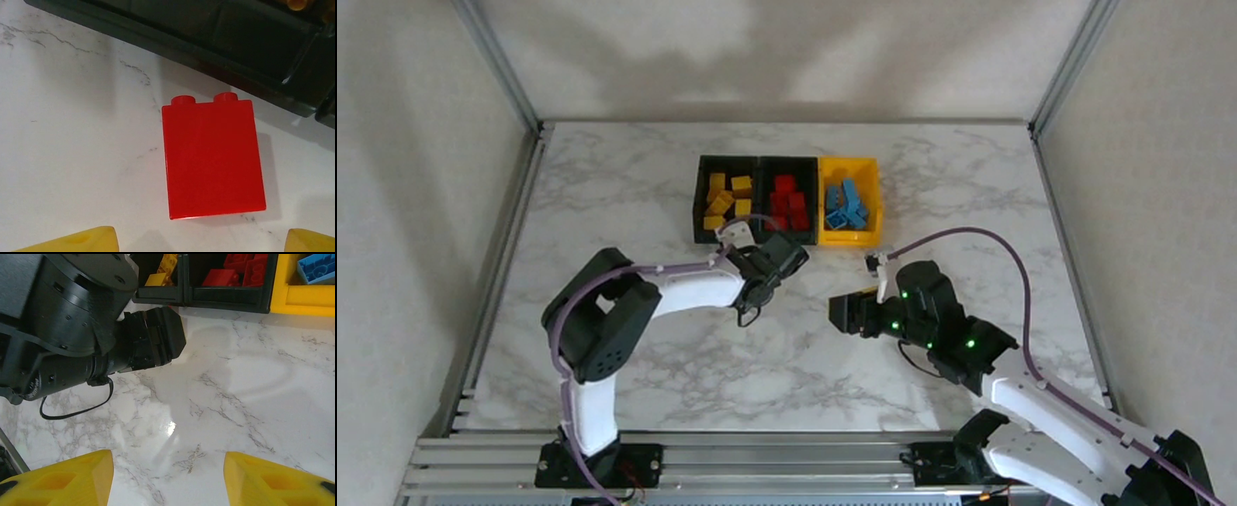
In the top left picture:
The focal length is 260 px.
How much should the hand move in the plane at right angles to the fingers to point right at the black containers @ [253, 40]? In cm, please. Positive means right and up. [1.7, 6.4]
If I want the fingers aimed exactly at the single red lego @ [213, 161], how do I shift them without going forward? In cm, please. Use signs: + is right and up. [0.4, 3.0]
